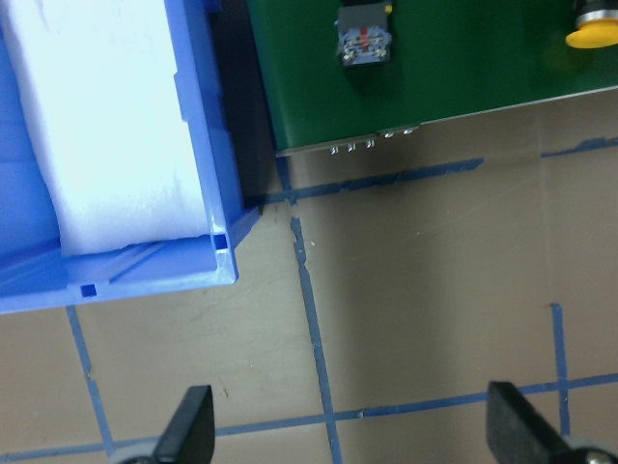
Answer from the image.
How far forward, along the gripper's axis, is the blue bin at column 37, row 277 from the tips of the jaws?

About 190 millimetres.

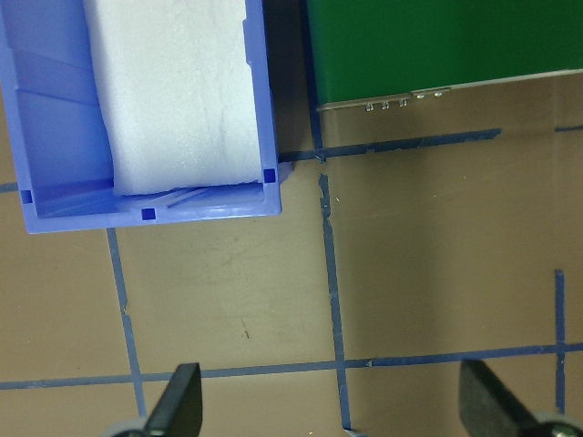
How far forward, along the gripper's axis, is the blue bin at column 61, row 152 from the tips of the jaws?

About 210 millimetres.

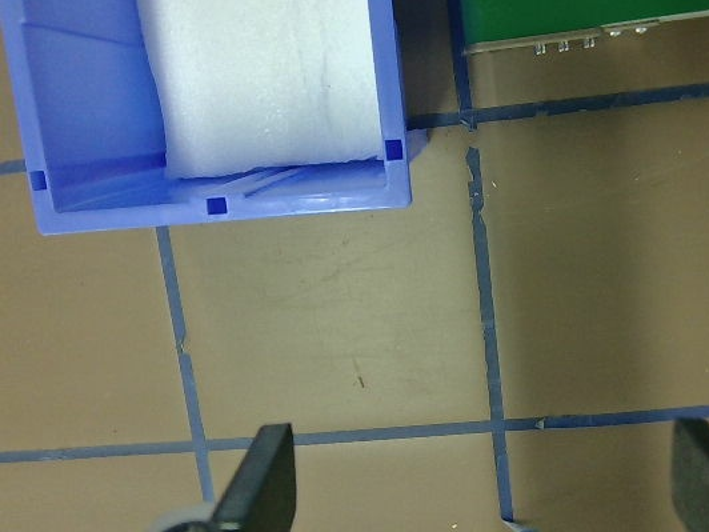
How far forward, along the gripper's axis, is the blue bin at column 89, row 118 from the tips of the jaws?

About 210 millimetres.

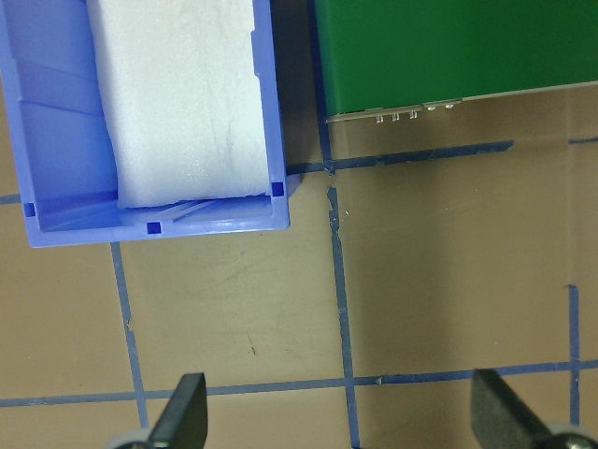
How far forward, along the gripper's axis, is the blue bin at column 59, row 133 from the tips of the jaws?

About 210 millimetres.

